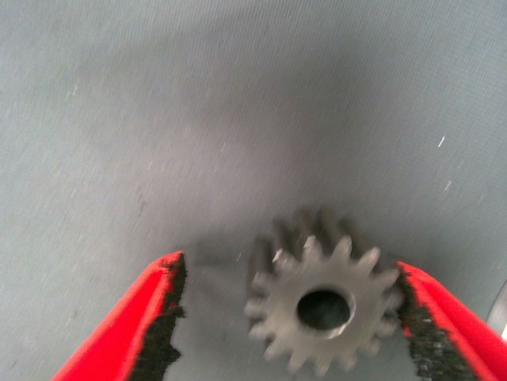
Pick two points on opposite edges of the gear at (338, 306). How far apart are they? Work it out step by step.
Actual span: about 3.9 cm
Opposite edges: (250, 294), (388, 313)
Span in the image = sqrt((388 - 250)^2 + (313 - 294)^2) = 139 px
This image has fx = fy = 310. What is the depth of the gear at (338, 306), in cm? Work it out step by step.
Depth = focal length * actual span / span in the image = 310 * 3.9 / 139 = 8.7 cm
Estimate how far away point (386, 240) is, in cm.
10.6
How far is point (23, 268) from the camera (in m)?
0.11
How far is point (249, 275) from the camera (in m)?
0.10
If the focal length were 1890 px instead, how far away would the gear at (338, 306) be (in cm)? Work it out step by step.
Depth = focal length * actual span / span in the image = 1890 * 3.9 / 139 = 53.0 cm
